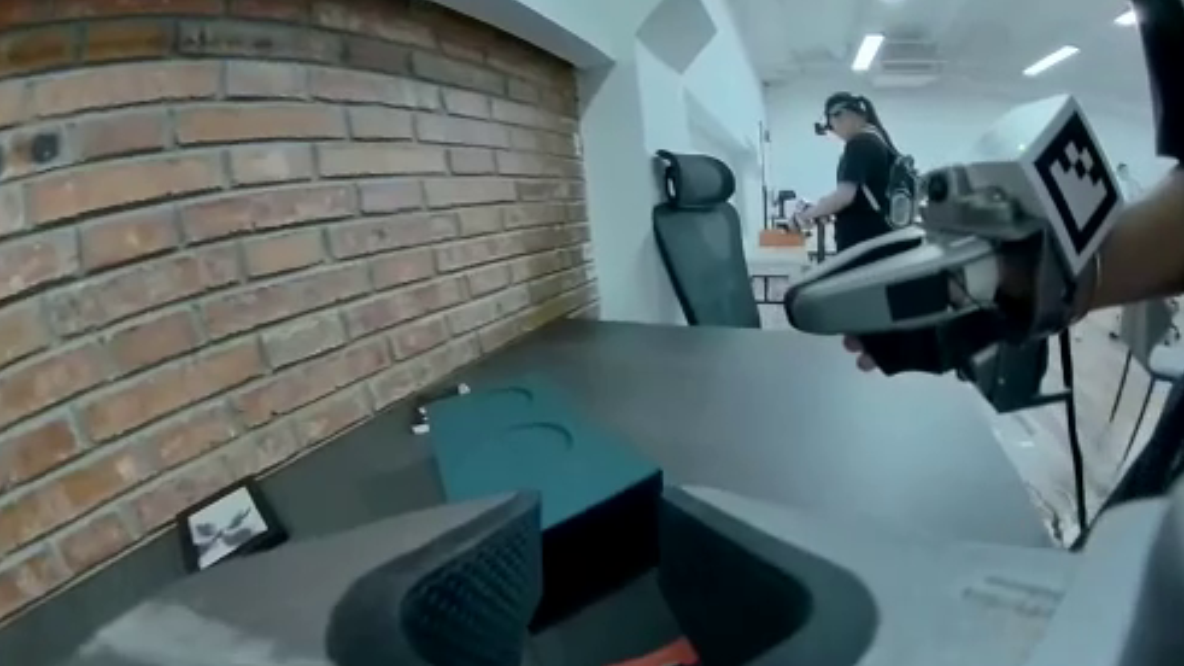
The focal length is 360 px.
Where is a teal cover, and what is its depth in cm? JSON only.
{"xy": [519, 435], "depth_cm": 31.5}
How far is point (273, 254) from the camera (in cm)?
36.2
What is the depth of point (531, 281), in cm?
81.0
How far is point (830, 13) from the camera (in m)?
2.57
